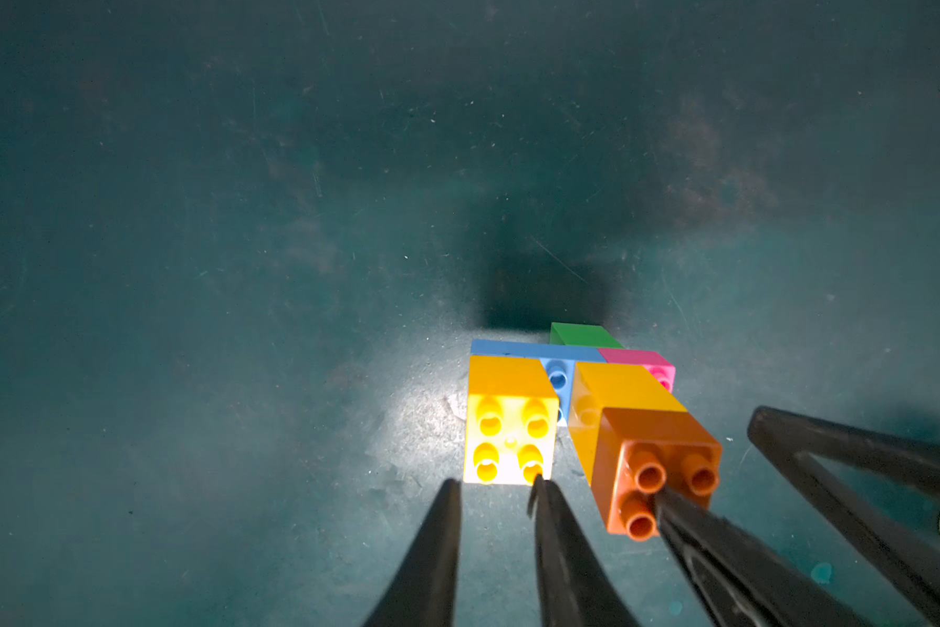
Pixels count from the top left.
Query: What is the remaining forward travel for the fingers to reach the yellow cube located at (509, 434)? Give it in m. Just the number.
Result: 0.029
